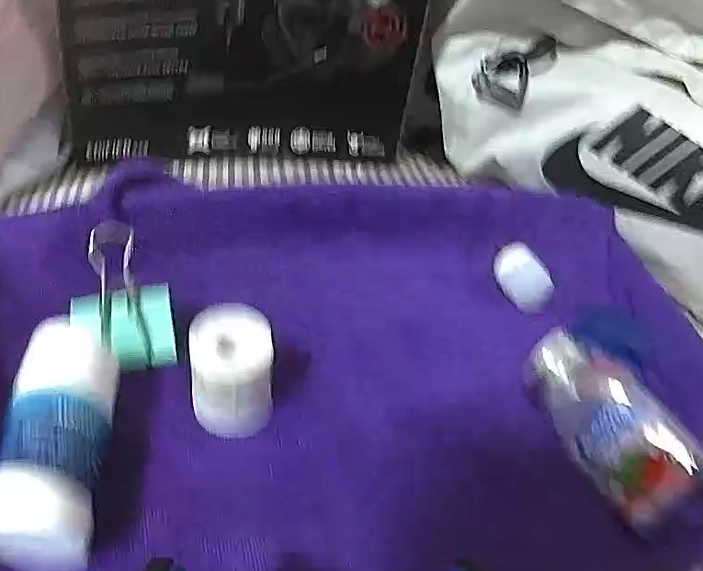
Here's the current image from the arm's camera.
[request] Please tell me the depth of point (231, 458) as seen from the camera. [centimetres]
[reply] About 18.6cm.
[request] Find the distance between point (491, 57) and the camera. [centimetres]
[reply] About 33.0cm.
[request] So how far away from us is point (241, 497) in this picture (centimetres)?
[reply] About 17.5cm.
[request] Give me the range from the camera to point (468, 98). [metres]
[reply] About 0.341m.
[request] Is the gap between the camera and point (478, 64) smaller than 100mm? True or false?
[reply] False.
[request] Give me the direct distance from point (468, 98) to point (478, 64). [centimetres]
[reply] About 2.4cm.
